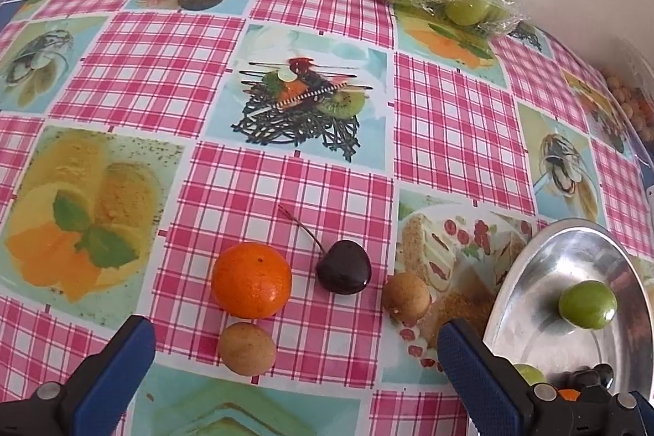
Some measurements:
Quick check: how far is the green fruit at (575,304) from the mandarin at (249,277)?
0.215 m
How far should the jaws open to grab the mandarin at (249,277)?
0.036 m
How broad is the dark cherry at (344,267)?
0.025 m
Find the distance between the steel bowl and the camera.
0.179 m
